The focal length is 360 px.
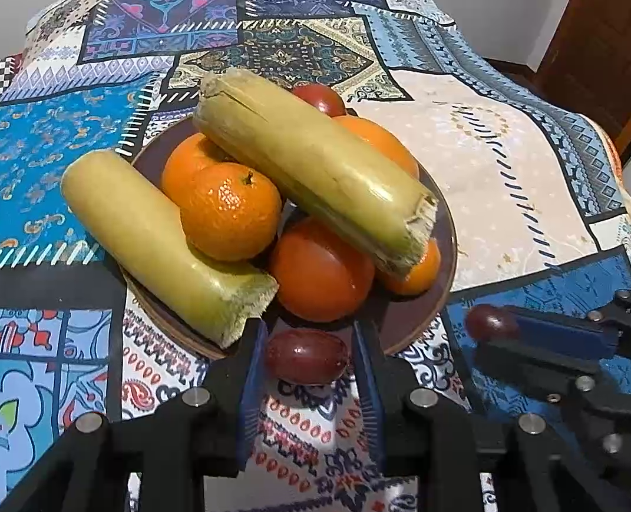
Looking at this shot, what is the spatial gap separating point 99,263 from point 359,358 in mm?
146

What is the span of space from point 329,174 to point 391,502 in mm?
133

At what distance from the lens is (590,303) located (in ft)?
0.680

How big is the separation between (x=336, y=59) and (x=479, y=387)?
361mm

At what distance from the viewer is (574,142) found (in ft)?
0.876

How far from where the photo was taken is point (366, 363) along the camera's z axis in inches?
3.76

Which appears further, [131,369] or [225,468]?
[131,369]

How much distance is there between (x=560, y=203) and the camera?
246mm

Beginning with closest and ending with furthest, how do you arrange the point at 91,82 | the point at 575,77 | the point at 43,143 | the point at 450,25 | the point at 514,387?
the point at 514,387, the point at 43,143, the point at 91,82, the point at 450,25, the point at 575,77

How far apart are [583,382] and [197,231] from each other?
149 millimetres

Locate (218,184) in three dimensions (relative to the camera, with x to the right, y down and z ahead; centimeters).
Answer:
(-3.4, -2.5, 12.1)

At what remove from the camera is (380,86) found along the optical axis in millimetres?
345

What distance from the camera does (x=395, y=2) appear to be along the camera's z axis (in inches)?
17.25

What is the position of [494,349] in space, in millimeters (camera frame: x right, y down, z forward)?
(69, 37, 126)

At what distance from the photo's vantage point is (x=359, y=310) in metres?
0.179

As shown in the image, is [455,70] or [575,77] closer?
[455,70]

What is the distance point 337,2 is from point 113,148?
368 mm

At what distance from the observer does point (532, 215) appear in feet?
0.775

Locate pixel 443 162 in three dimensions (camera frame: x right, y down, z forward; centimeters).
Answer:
(9.6, -6.9, 25.3)

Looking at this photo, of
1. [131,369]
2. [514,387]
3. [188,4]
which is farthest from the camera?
[188,4]

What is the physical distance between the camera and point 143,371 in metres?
0.142

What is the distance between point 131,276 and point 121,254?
0.017 meters

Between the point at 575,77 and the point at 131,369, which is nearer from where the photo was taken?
the point at 131,369
